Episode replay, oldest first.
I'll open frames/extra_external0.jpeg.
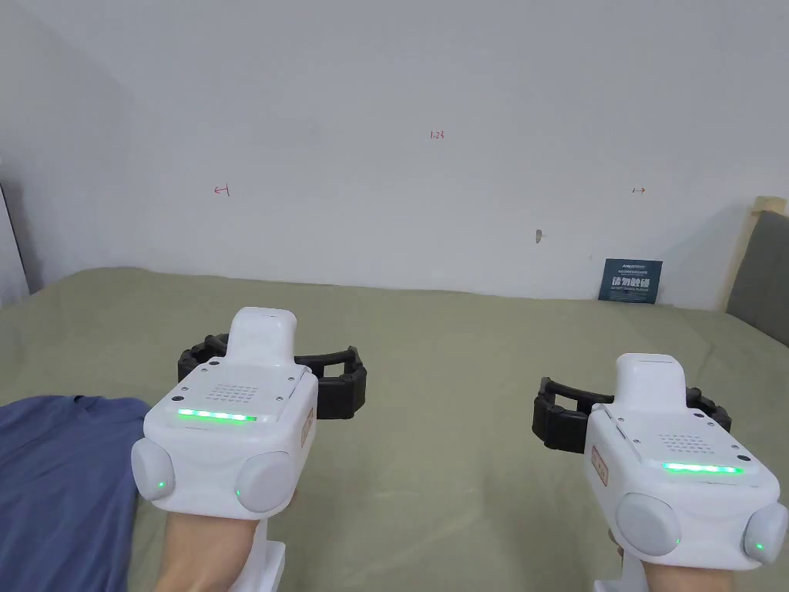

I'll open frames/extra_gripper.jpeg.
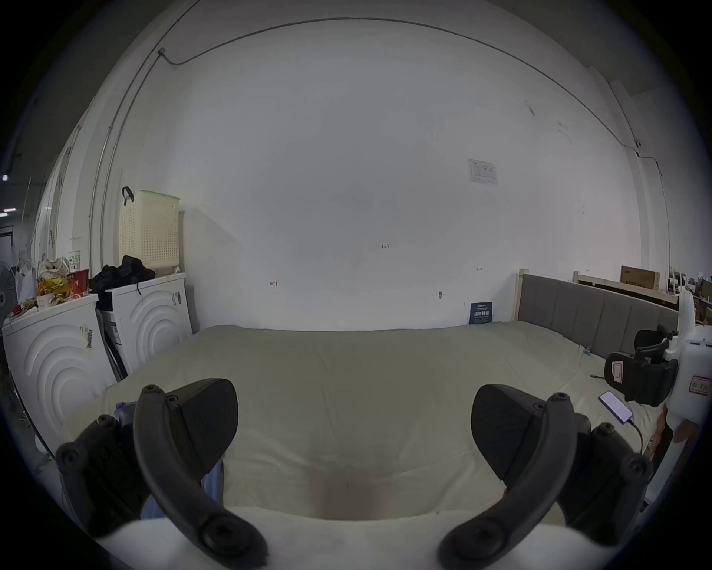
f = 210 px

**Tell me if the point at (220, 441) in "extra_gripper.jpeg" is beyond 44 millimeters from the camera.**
yes

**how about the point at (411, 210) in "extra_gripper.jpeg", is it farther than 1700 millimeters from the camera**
no

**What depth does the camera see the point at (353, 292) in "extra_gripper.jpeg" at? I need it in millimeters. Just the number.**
1179

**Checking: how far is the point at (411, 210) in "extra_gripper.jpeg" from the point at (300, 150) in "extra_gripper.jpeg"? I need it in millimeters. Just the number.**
748

